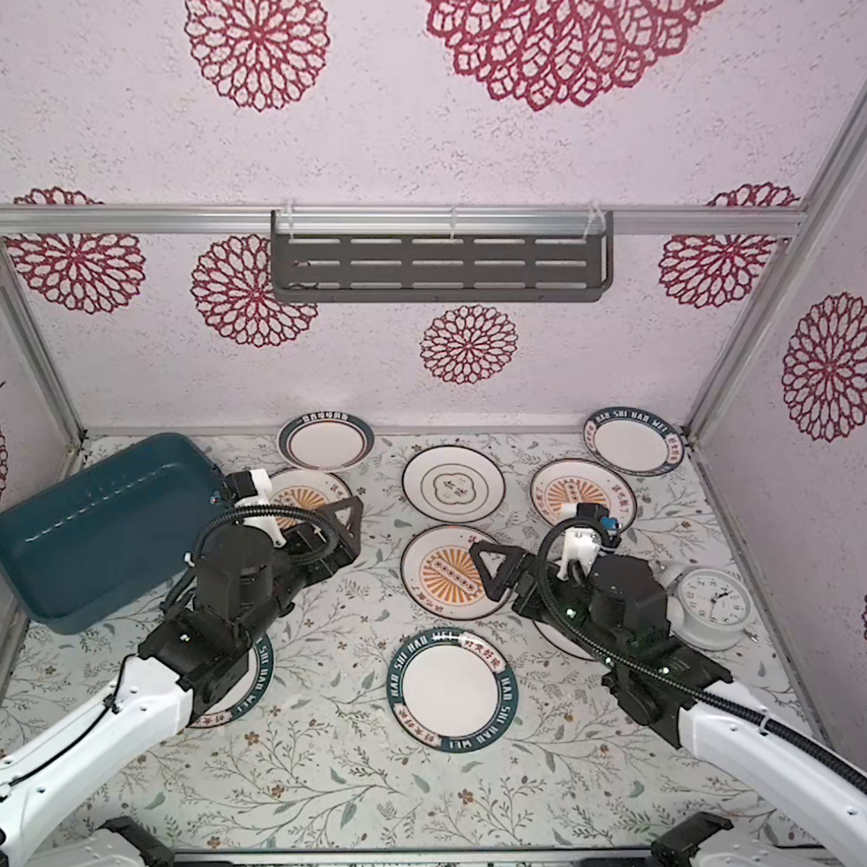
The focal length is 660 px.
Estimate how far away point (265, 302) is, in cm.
108.4
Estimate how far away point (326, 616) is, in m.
0.99
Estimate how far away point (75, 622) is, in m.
0.92
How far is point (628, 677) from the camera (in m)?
0.62
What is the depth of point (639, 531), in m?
1.10
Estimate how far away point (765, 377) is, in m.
1.10
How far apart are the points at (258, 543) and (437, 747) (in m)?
0.43
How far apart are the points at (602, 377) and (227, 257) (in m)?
0.70
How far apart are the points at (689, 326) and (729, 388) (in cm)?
15.1
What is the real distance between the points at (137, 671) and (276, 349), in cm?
72.8
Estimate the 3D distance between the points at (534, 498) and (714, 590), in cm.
30.5
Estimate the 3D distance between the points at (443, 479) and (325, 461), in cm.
21.2
